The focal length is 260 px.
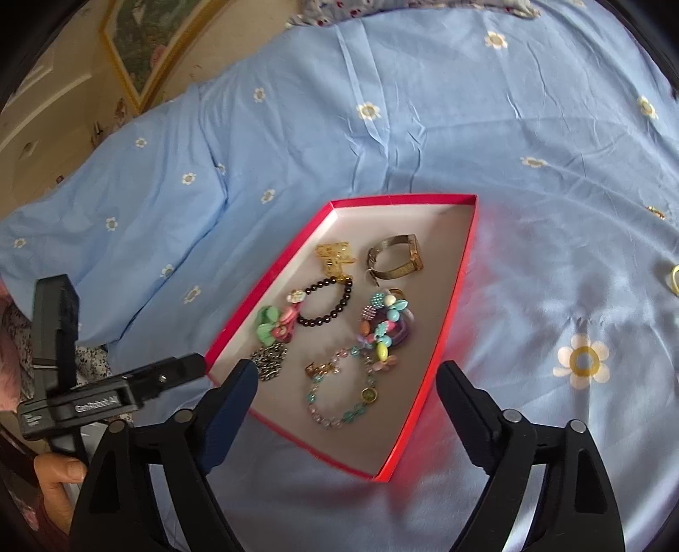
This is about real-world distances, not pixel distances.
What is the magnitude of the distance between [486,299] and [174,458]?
217mm

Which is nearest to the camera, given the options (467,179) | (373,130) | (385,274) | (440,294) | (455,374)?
(455,374)

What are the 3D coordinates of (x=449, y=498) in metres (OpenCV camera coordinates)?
(0.056, 0.110, 0.098)

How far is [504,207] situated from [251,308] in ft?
1.021

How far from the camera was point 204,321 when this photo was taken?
0.313 metres

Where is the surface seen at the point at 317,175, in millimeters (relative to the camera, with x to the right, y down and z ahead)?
(-60, -254, 531)

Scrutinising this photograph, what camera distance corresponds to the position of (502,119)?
12.59 inches

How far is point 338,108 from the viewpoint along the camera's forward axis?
449mm

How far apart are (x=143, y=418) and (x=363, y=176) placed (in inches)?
21.24

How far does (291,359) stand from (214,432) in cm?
16.5

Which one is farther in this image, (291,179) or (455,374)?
(291,179)

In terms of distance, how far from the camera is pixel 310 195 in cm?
52.3

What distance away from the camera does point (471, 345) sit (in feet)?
0.549

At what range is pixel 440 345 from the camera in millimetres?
160

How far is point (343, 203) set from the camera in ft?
1.183

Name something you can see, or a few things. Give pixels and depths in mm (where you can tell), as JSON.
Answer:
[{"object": "pastel bead bracelet", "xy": [339, 397]}, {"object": "black bead bracelet", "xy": [326, 306]}, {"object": "metal watch", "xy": [394, 260]}, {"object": "small yellow ring", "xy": [674, 286]}, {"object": "red-rimmed box", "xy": [460, 271], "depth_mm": 186}]

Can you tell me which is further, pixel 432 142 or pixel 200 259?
pixel 200 259

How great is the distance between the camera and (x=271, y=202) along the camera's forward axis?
58.0 cm
